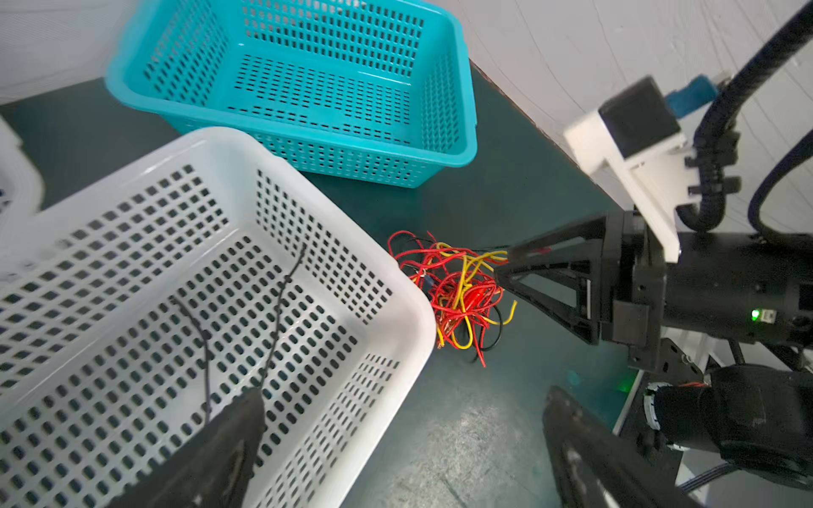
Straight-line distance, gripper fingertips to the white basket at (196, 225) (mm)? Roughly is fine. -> 284
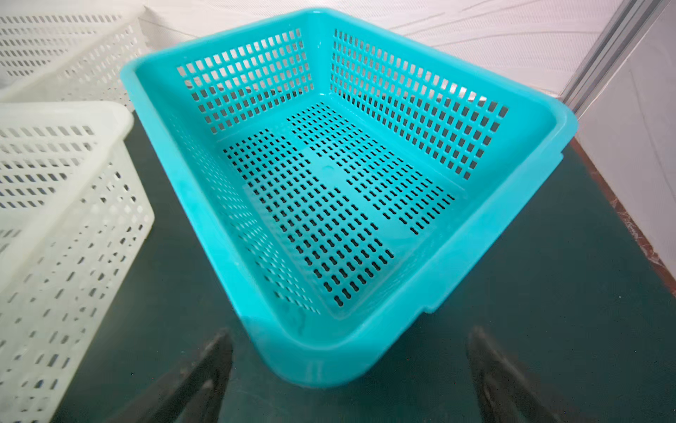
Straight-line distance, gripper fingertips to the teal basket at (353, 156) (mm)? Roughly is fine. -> 241
